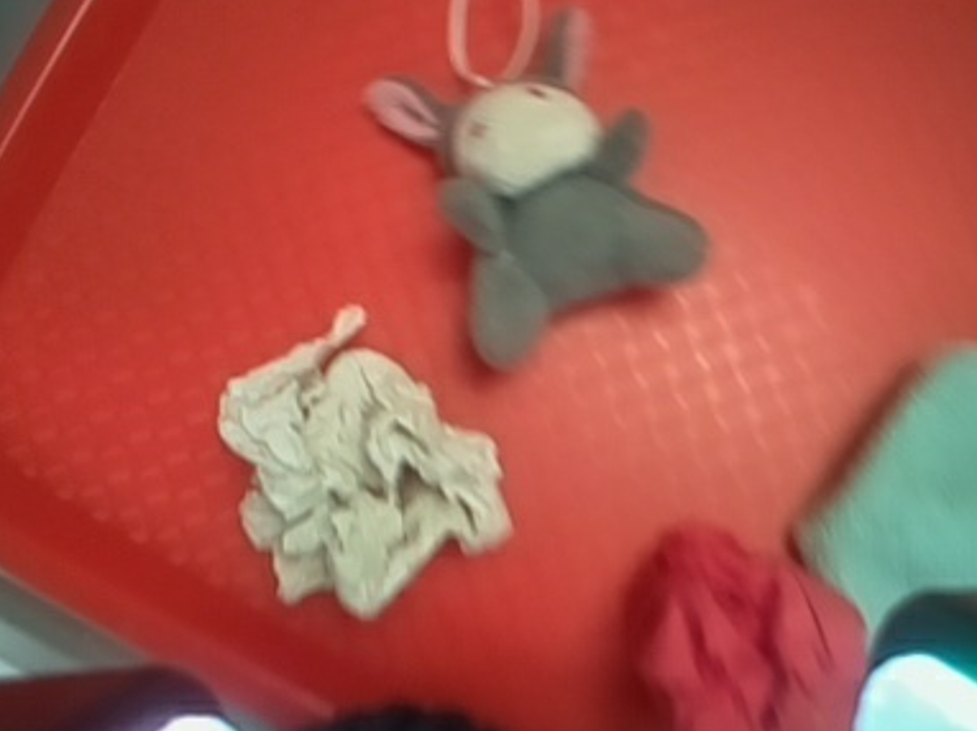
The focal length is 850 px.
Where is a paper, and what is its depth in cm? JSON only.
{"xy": [359, 476], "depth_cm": 19.9}
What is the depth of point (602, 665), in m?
0.206
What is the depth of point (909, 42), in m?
0.220
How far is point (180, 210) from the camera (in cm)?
21.3
